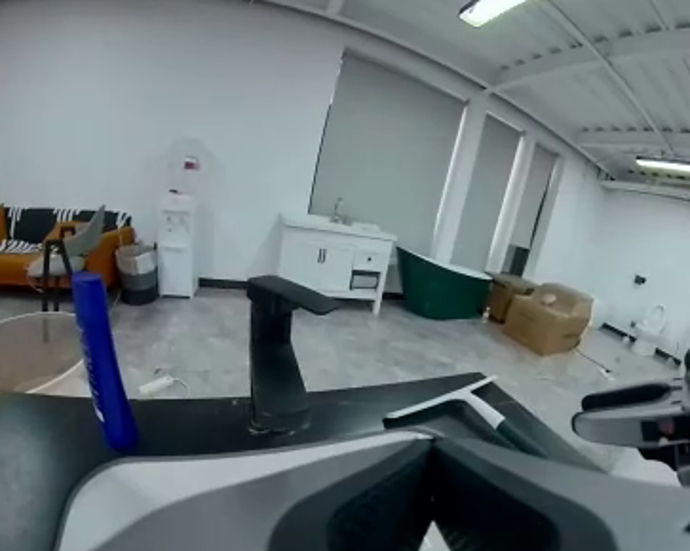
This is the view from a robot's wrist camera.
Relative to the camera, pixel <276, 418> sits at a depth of 0.20 m.
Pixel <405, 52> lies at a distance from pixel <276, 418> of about 3.28 m.
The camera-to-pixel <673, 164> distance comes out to 1.83 m.
